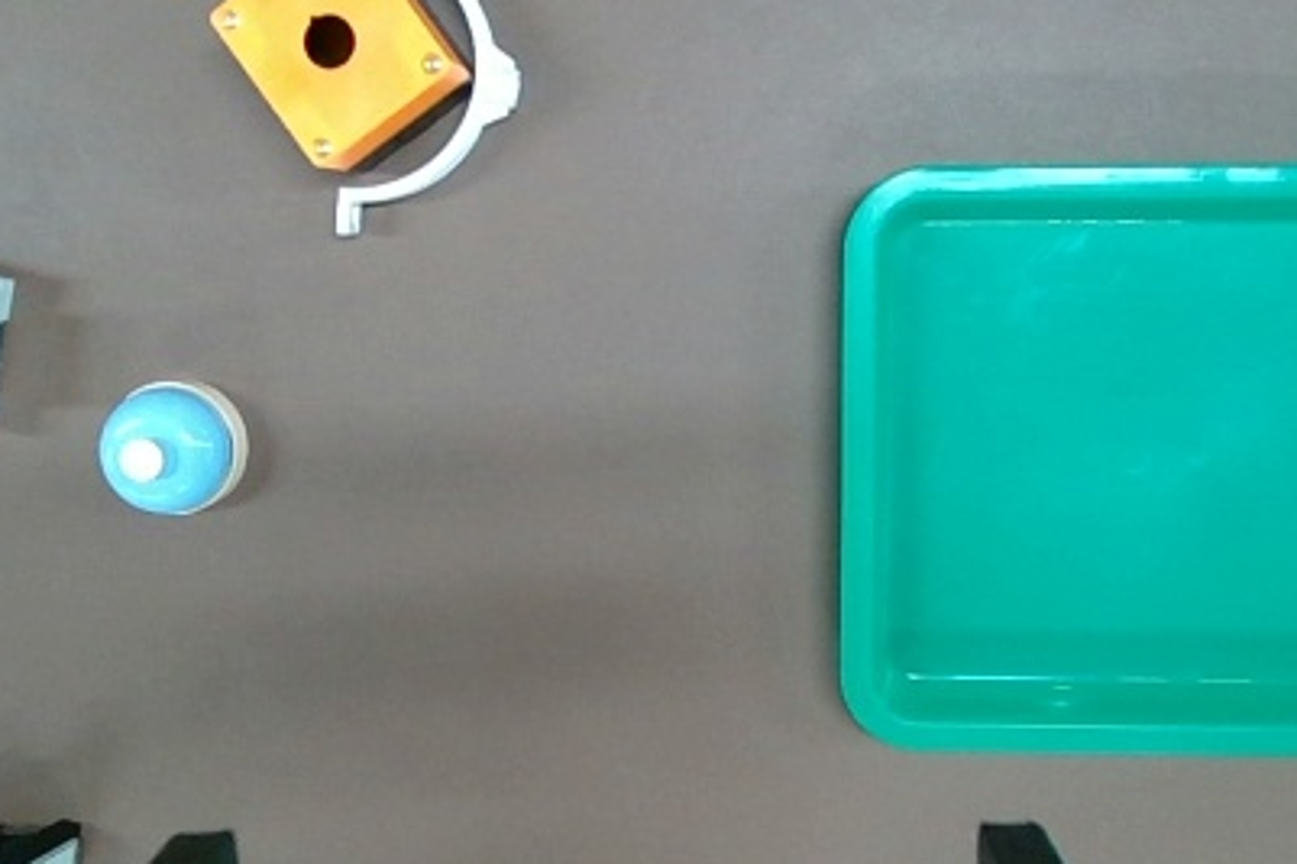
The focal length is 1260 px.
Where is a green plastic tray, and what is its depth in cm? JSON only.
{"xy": [1227, 454], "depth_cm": 57.3}
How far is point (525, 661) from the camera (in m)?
0.607
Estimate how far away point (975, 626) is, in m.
0.591
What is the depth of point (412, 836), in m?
0.623
